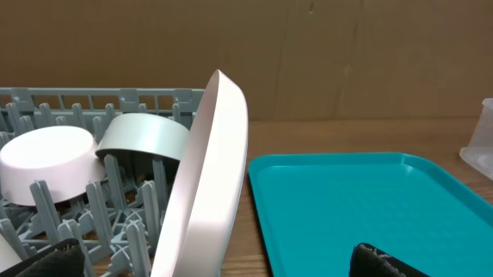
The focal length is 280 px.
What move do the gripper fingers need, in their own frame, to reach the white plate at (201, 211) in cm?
left: 0.6 cm / up: 0.3 cm / forward: 2.0 cm
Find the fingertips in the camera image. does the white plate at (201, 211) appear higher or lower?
higher
